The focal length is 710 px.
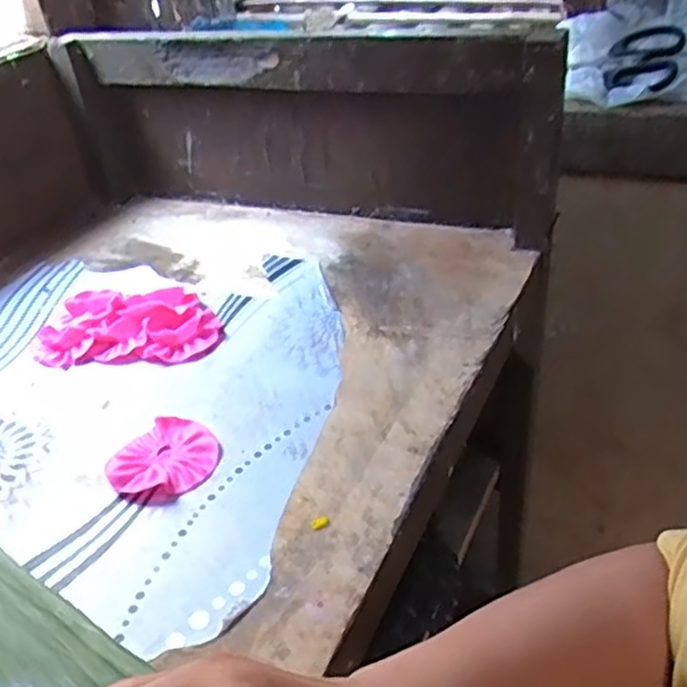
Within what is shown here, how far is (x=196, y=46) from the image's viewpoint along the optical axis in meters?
0.735

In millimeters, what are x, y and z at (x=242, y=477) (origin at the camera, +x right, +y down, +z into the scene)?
(-67, 89, 468)

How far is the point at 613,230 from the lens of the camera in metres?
0.737

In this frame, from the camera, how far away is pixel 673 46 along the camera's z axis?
662 millimetres

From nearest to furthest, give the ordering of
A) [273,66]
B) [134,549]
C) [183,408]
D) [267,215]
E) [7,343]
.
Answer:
1. [134,549]
2. [183,408]
3. [7,343]
4. [273,66]
5. [267,215]

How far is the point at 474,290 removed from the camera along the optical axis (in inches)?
24.81

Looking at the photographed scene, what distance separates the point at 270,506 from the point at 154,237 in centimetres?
44.9

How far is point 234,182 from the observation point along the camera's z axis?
83.6 centimetres

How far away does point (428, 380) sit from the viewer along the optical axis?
20.82 inches

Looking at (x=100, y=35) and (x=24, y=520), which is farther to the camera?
(x=100, y=35)

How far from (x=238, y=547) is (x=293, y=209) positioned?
18.78 inches

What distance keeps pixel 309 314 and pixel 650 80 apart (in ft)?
1.244

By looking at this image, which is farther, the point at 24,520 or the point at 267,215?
the point at 267,215

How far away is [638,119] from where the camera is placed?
2.178 ft

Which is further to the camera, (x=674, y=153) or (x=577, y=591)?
(x=674, y=153)

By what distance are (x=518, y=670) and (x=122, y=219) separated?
2.307 ft

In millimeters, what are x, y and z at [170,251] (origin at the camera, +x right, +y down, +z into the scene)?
(-183, -96, 768)

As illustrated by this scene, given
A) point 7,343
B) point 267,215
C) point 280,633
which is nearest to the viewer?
point 280,633

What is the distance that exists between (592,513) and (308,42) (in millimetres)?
661

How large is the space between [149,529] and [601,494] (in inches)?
25.90

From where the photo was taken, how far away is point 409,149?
2.377 ft

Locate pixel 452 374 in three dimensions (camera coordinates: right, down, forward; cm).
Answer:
(8.2, 2.4, 53.3)

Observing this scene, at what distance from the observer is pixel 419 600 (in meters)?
0.668
